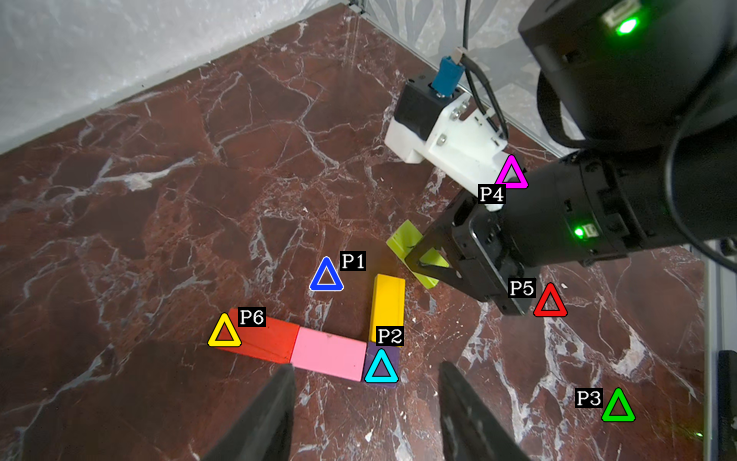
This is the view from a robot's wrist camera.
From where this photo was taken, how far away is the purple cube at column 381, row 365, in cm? 22.2
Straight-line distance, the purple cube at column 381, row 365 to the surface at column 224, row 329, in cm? 13.3
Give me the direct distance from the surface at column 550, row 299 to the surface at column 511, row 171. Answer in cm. 20.4
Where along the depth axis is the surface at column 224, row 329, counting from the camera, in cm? 20.9
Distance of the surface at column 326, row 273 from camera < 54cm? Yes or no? yes
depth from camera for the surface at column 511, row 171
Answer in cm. 17.7
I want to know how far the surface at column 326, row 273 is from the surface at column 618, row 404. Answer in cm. 32.6
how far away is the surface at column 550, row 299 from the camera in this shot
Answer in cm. 30.1
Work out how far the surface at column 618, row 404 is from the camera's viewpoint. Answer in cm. 26.4
